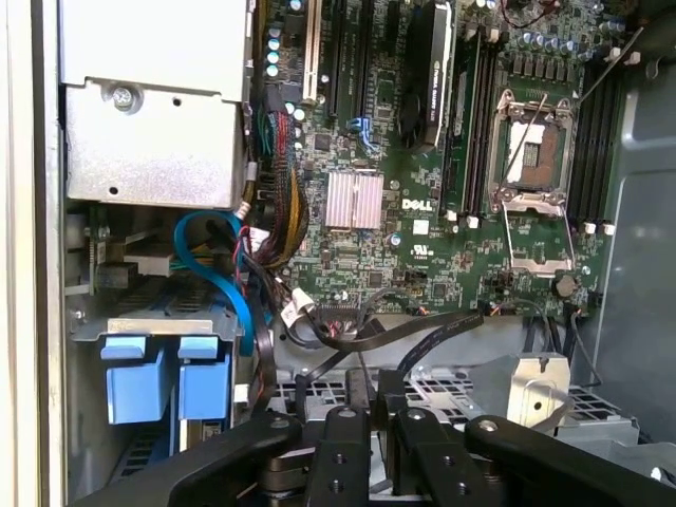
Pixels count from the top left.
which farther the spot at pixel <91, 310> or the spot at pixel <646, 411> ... the spot at pixel <646, 411>
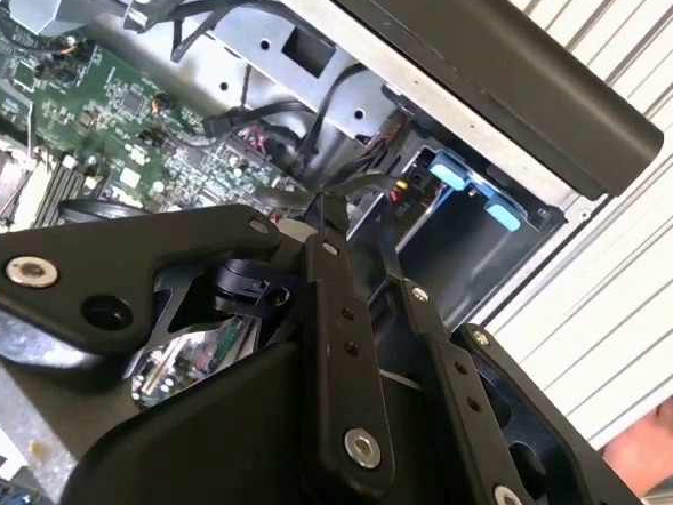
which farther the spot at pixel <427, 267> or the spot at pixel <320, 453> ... the spot at pixel <427, 267>
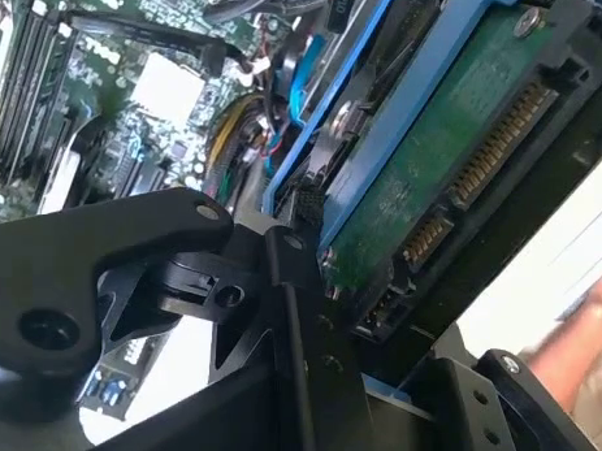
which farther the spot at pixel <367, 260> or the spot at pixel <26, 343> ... the spot at pixel <367, 260>
